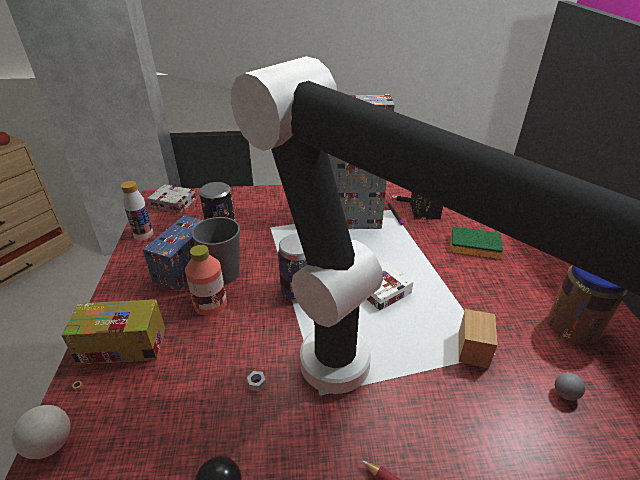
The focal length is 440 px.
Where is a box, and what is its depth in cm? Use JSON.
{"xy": [171, 253], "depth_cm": 81.1}
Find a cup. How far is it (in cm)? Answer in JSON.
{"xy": [222, 250], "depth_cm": 80.4}
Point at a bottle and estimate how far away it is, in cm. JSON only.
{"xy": [136, 211], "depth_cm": 94.1}
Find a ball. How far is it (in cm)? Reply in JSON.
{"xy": [569, 386], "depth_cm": 64.1}
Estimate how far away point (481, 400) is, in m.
0.66
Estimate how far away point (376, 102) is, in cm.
85.0
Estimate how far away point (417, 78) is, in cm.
341.2
